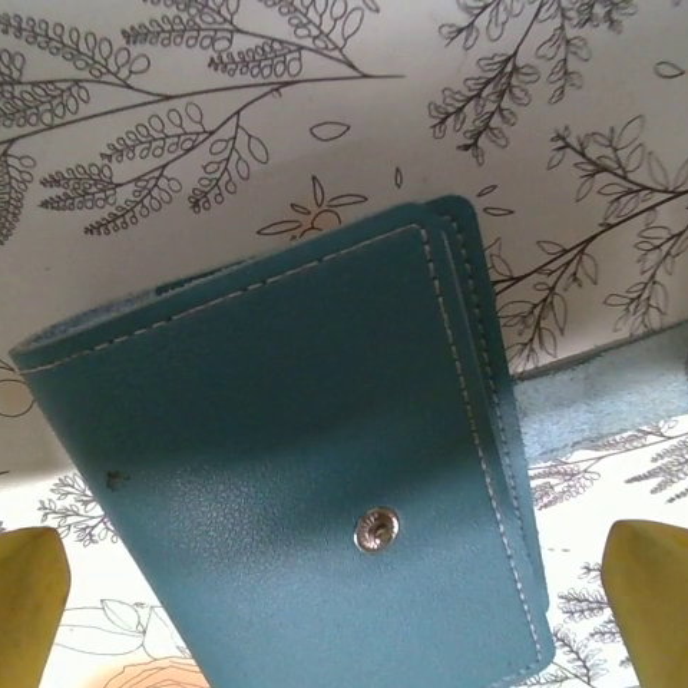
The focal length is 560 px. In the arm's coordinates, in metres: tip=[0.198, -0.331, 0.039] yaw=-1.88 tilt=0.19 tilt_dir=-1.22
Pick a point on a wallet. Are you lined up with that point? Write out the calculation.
Wallet: pixel (291, 426)
Going straight down, the gripper lands at: (329, 532)
Gap right in the picture ≈ -0.006 m
Gap up in the picture ≈ 0.022 m
Picture right, in the arm's axes = (cos(yaw), sin(yaw)) = (cos(-1.88), sin(-1.88)) = (-0.304, -0.953)
Picture up, in the arm's axes = (-sin(yaw), cos(yaw)) = (0.953, -0.304)
Move = gap right × picture right + gap up × picture up = -0.006 × (-0.304, -0.953) + 0.022 × (0.953, -0.304) = (0.023, -0.001) m
Goal = tip + move = (0.198, -0.331) + (0.023, -0.001) = (0.221, -0.332) m
Distance to move = √(0.023² + (-0.001)²) = 0.023 m
Lined up (within 0.02 m)? 0.023 ≥ 0.02, so no
